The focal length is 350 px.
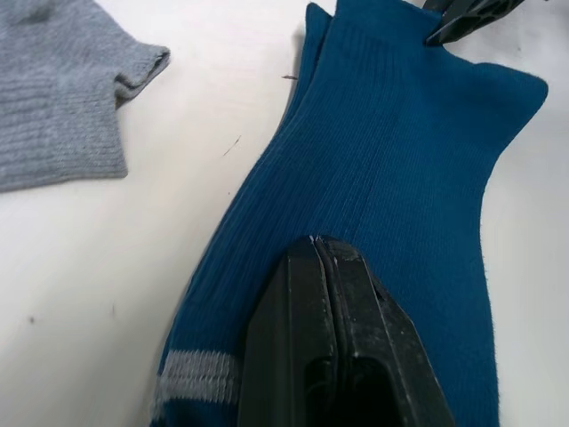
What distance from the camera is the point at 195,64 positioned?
14.1 centimetres

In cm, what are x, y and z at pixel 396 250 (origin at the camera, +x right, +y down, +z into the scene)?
(3.3, 1.1, 10.3)

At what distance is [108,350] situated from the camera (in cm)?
8.3

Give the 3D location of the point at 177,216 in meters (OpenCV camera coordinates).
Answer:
(-0.032, 0.001, 0.105)

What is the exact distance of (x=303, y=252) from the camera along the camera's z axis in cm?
7.9

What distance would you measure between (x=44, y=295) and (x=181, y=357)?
0.042m

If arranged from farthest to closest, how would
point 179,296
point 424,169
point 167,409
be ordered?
1. point 424,169
2. point 179,296
3. point 167,409

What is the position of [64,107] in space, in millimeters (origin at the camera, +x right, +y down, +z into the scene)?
(-66, -32, 104)

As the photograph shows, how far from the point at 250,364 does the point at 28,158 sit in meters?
0.086

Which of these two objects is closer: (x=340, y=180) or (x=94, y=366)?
(x=94, y=366)

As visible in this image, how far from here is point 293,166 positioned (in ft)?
0.349

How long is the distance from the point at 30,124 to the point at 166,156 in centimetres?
3.9

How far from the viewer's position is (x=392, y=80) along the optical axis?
14.1cm

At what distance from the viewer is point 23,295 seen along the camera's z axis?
0.282 ft

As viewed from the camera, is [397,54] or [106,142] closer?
[106,142]

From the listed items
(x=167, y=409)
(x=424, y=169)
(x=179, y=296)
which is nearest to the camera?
(x=167, y=409)

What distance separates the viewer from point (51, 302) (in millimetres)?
87

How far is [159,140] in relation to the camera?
0.119m

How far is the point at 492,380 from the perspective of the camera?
0.092 m

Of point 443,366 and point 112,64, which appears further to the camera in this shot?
point 112,64

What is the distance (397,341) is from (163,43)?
142mm

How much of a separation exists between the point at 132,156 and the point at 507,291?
13.2 cm

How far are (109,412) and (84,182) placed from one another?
0.063m
